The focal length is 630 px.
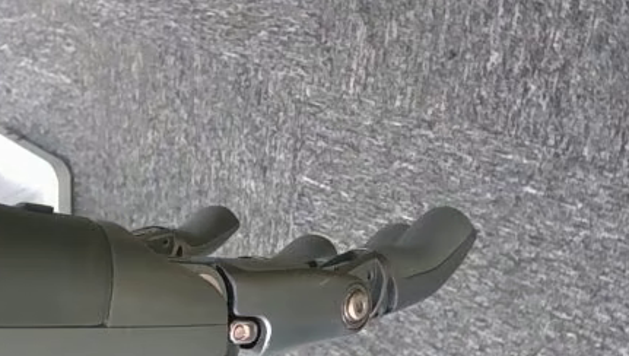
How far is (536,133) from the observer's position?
506 mm

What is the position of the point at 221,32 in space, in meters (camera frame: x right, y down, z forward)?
(-0.103, -0.161, 0.690)

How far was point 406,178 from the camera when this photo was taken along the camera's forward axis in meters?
0.59

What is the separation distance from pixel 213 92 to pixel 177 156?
0.11 metres

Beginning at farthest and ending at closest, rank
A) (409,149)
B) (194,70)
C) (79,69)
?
(79,69), (194,70), (409,149)

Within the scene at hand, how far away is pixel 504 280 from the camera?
0.55 meters

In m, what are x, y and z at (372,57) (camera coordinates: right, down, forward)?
(0.053, -0.111, 0.580)

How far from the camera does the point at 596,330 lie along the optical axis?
0.51m

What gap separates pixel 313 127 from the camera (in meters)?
0.64

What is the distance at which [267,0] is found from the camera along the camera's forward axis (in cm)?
63.9

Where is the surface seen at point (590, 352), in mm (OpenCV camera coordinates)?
(225, 142, 520)

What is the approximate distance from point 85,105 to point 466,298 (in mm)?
595

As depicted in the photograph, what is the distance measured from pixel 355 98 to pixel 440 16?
0.376 feet

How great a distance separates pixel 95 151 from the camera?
89.2 centimetres

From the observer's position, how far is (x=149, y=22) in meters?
0.76

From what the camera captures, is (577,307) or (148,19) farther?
(148,19)

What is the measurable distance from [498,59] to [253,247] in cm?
36.1

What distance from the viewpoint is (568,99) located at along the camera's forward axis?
485mm

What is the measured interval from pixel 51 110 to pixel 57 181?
0.11 meters

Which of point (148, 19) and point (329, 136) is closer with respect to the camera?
point (329, 136)

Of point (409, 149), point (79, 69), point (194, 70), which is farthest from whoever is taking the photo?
point (79, 69)

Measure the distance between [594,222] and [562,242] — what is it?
0.104ft

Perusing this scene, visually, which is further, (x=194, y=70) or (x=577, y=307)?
(x=194, y=70)
